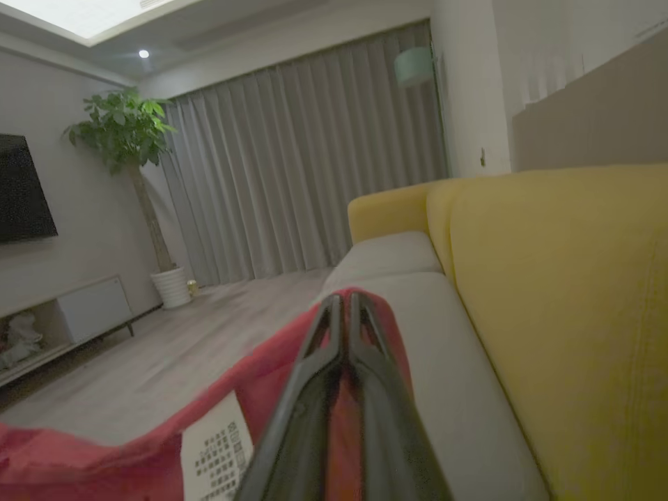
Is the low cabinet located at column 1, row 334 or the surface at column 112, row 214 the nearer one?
the low cabinet located at column 1, row 334
